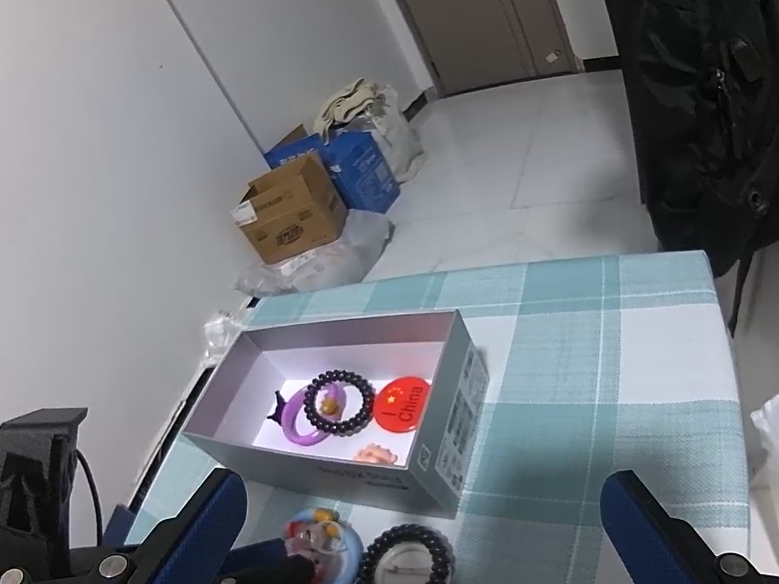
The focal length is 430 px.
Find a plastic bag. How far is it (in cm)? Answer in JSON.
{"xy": [335, 263], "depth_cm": 111.2}
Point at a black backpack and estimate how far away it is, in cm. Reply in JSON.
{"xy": [727, 73], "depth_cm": 22.7}
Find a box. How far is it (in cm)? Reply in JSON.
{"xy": [293, 210], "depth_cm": 108.1}
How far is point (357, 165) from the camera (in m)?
1.268
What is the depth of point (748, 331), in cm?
51.4
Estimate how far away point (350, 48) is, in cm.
161.9
